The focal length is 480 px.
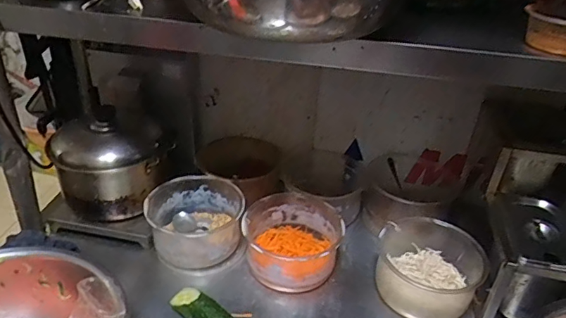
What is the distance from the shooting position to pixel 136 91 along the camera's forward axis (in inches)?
37.36

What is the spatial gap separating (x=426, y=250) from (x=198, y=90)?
1.913 feet

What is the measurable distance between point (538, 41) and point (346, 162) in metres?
0.51

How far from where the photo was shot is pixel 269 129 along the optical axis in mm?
1067

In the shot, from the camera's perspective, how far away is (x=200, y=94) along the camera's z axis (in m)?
1.06

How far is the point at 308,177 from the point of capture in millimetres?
1098

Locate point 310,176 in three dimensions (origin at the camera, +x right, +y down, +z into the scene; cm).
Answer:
(6.4, 4.0, 109.5)

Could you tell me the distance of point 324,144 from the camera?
104.7cm

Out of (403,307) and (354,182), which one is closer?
(403,307)

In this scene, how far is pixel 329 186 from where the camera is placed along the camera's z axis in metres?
1.09

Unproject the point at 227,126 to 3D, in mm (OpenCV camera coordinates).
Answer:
(-128, -75, 1092)

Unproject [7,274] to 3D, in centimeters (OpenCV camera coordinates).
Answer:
(-41.5, 17.4, 71.6)

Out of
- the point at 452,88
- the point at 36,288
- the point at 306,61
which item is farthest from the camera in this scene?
the point at 452,88

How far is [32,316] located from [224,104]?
0.55 meters

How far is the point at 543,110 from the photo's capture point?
0.88 metres

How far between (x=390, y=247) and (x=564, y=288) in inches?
11.83

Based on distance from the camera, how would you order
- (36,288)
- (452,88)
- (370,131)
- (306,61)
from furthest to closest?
(370,131) > (452,88) > (36,288) > (306,61)

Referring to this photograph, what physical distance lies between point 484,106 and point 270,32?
0.51 m

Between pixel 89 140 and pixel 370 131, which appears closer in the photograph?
pixel 89 140

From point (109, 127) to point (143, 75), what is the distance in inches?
5.76

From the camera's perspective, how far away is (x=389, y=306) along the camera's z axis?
80.9cm

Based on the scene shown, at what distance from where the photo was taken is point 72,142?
88.1cm
